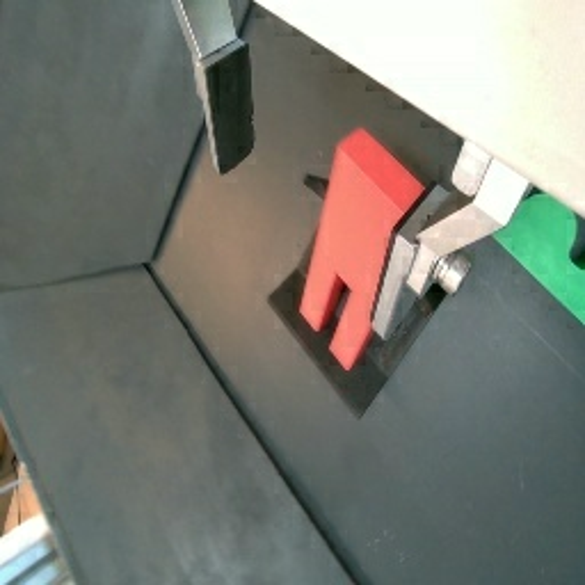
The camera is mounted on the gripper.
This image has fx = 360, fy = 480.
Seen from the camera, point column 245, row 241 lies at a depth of 40.0 cm.
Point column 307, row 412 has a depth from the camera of 37.9 cm.
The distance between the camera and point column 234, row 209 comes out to 40.3 cm.
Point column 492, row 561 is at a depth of 30.1 cm.
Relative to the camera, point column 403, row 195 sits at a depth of 20.6 cm.
